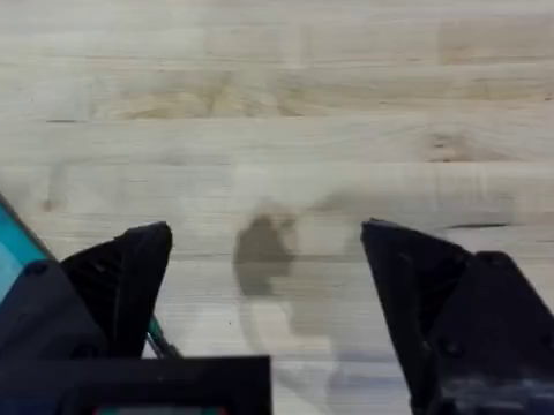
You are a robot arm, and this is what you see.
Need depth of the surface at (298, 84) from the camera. Approximately 397 mm.
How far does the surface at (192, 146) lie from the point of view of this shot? That's 399 mm.
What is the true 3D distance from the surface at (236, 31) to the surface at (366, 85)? ~136 mm
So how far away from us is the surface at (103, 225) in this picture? It's roughly 400 mm from the lens.
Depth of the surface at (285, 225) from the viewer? I'd say 390 mm.
